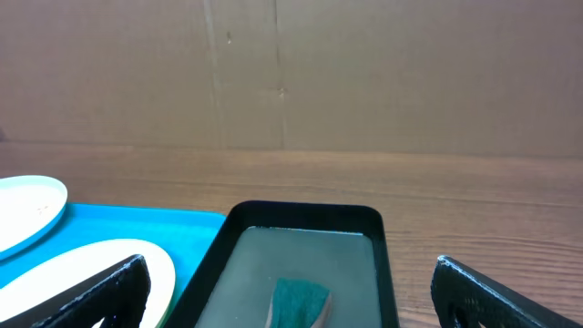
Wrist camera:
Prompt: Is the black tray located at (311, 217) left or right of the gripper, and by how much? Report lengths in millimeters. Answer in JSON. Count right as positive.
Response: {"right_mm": 27}

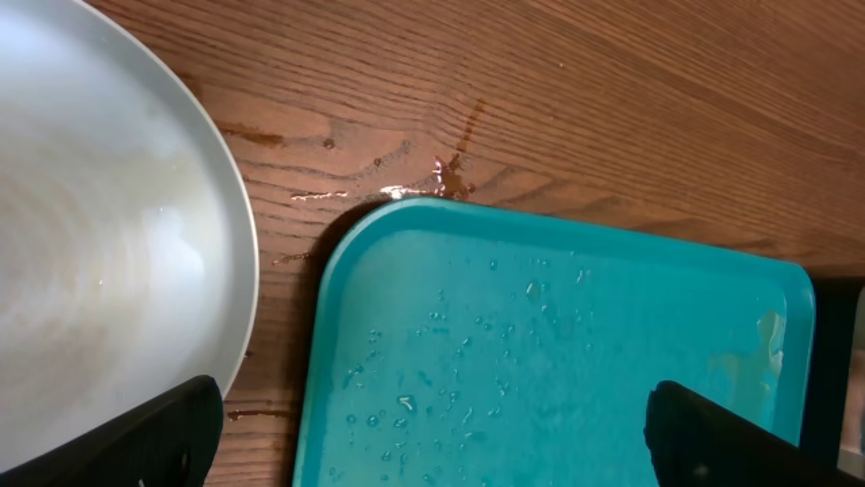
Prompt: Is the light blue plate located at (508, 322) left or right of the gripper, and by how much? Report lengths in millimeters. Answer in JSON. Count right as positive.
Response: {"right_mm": 42}

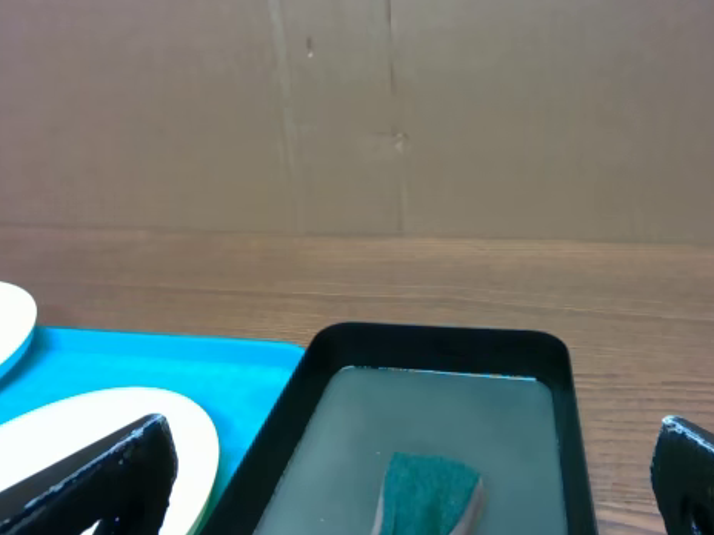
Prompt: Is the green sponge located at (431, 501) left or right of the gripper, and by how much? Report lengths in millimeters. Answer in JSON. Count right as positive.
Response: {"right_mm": 10}

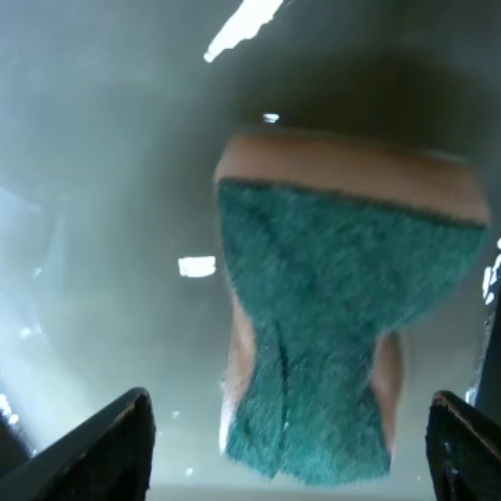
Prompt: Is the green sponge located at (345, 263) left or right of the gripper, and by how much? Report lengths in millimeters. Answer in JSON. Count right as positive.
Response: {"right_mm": 11}

